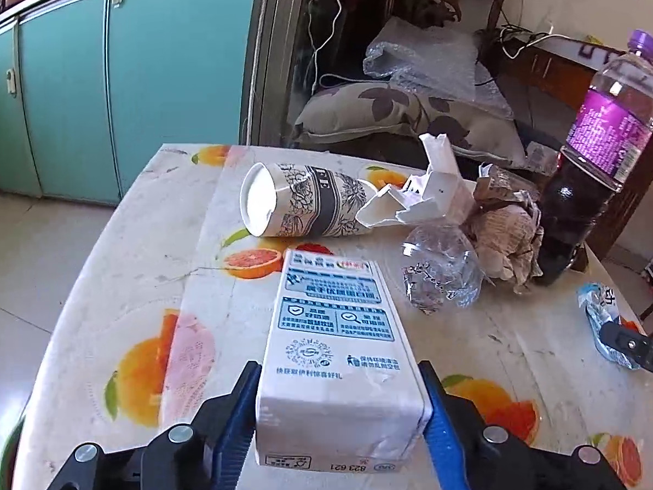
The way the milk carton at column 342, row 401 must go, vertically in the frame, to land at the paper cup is up.
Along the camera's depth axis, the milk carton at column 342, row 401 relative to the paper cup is closer.
